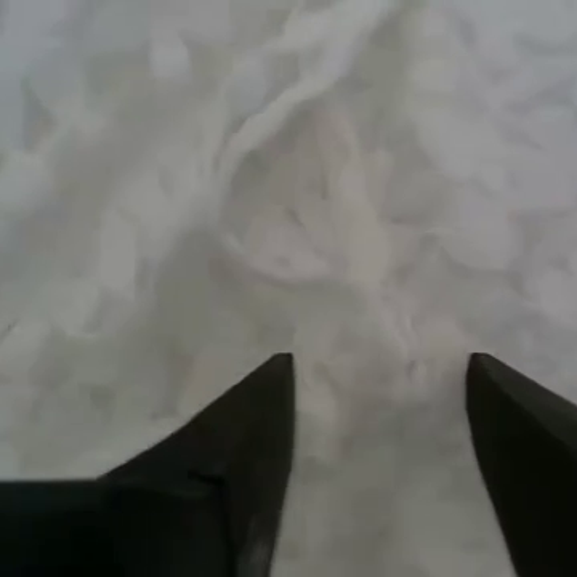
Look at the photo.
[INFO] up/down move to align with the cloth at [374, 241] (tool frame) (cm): up by 2.0
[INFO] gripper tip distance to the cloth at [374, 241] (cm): 4.1
